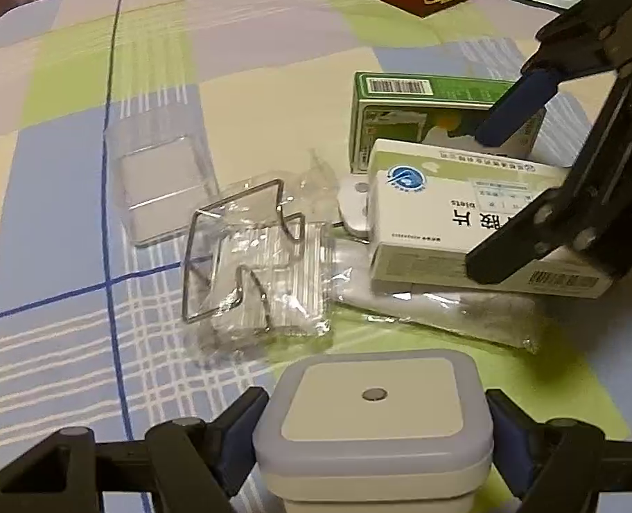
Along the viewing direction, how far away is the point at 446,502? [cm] 11.3 centimeters
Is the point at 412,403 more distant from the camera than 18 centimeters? no
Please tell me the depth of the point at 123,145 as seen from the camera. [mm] 325 millimeters
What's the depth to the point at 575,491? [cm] 6.4 centimeters
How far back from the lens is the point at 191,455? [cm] 8.4 centimeters
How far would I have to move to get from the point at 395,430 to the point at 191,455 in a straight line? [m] 0.054 meters
